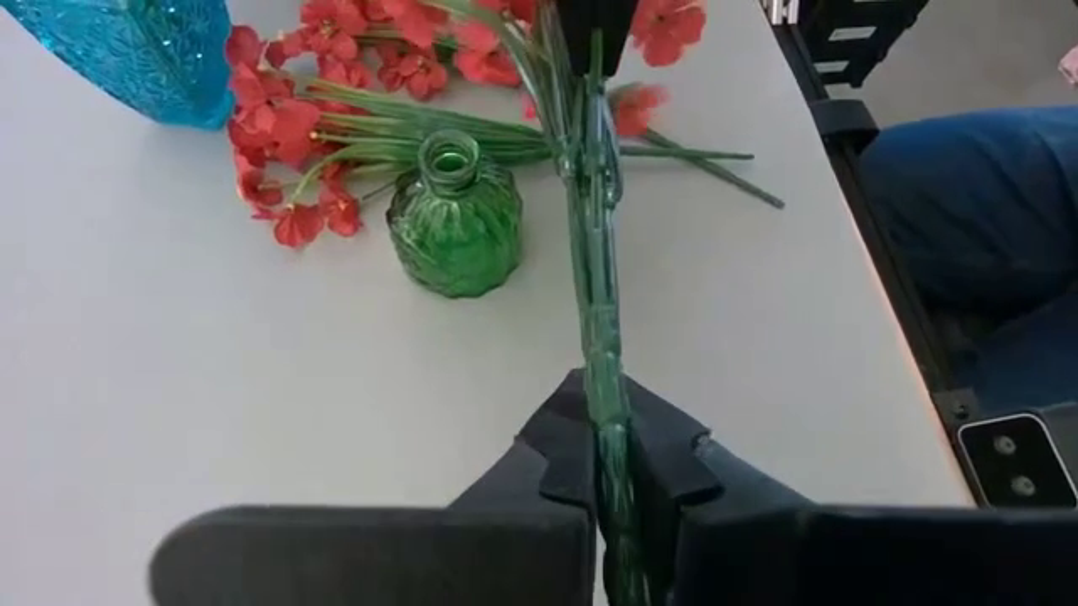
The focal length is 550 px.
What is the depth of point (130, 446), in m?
0.25
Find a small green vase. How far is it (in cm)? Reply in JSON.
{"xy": [455, 207], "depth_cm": 24.3}
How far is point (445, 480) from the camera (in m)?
0.25
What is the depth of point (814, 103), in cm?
35.1
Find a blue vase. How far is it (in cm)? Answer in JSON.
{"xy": [140, 44], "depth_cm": 25.2}
